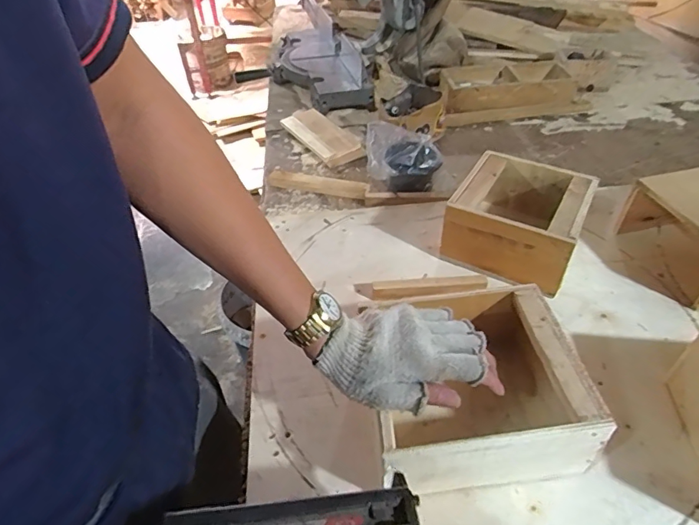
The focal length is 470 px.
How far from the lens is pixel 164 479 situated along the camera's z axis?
1.369ft

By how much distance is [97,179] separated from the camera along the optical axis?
274mm

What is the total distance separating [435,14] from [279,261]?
1025 mm

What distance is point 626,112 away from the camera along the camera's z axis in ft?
3.350

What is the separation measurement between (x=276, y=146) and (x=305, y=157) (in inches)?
3.05

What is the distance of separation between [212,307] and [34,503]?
1.405 meters

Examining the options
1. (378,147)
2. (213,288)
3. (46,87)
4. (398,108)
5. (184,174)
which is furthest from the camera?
(213,288)

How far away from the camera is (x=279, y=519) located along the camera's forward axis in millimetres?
360

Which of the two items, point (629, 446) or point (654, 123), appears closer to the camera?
point (629, 446)

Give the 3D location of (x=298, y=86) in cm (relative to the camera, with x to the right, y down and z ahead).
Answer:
(-12.8, -44.3, 118.1)

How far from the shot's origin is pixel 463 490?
18.25 inches

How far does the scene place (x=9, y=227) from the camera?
240mm

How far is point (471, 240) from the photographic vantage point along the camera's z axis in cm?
65.0

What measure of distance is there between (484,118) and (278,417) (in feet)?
2.688

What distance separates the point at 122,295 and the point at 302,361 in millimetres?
301

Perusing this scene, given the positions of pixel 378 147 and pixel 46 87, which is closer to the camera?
pixel 46 87

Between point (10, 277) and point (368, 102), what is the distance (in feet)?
3.131

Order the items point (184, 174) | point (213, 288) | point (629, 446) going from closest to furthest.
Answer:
1. point (184, 174)
2. point (629, 446)
3. point (213, 288)

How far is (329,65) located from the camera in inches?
48.50

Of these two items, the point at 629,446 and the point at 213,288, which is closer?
the point at 629,446

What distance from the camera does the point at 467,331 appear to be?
446 millimetres

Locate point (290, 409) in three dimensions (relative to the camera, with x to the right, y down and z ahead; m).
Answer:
(-0.068, 0.167, 0.535)

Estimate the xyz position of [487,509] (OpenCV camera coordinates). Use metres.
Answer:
(0.133, 0.238, 0.451)
